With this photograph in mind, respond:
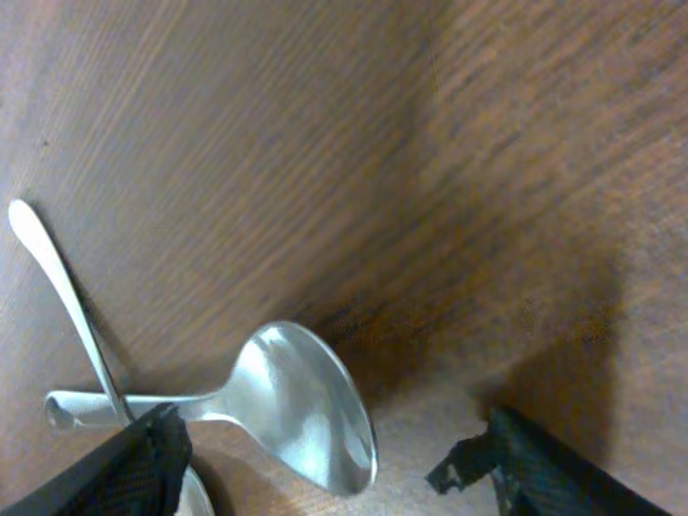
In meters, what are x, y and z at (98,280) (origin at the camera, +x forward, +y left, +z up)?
(0.172, 0.093, -0.008)

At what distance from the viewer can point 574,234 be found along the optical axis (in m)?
0.085

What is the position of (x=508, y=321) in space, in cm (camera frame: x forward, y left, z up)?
(9.4, -3.3, -1.3)

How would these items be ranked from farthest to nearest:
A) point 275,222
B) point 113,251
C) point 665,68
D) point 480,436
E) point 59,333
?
1. point 59,333
2. point 113,251
3. point 275,222
4. point 480,436
5. point 665,68

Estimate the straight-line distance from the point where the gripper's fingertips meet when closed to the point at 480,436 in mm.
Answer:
32

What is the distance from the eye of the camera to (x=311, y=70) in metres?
0.111

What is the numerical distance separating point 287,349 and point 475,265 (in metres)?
0.051

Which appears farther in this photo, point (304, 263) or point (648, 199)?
point (304, 263)

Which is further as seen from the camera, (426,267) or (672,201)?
(426,267)

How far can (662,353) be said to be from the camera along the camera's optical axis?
81mm

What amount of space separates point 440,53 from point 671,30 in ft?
0.126

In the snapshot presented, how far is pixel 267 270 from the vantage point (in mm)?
126

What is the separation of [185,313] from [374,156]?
8.2cm

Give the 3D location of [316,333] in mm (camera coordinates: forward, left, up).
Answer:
(120, 7, -19)

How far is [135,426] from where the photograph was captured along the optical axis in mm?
79

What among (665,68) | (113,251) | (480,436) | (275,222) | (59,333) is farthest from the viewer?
(59,333)

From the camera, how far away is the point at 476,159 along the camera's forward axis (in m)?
0.093

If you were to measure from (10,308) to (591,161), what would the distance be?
24.7 cm

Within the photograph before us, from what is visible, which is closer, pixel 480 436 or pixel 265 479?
pixel 480 436

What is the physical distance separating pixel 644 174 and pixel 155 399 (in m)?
0.154

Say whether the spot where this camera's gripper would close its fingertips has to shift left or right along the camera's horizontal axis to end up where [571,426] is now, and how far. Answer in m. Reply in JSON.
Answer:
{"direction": "right", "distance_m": 0.046}

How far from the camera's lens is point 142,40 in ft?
0.465

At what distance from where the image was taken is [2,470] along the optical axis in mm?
249

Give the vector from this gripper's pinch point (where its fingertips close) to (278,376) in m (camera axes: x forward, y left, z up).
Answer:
(0.024, 0.014, 0.004)

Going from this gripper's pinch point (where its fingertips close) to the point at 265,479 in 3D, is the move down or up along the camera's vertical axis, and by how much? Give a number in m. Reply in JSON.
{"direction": "down", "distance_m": 0.031}

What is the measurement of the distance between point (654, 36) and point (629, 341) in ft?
0.168

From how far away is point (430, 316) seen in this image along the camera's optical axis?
4.04 inches
